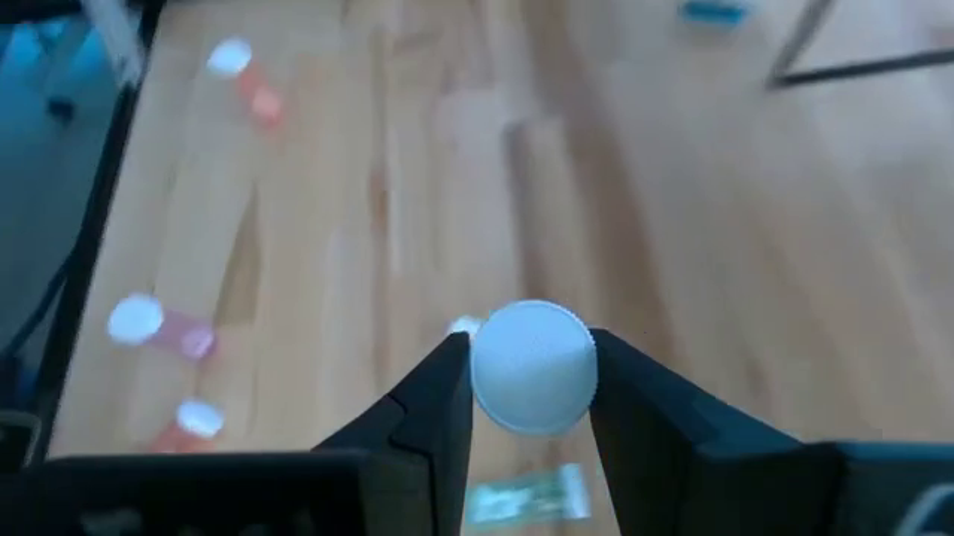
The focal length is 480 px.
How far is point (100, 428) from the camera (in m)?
0.304
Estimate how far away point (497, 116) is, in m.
0.364
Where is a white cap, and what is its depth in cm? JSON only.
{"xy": [531, 344], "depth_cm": 9.5}
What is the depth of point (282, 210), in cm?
35.3
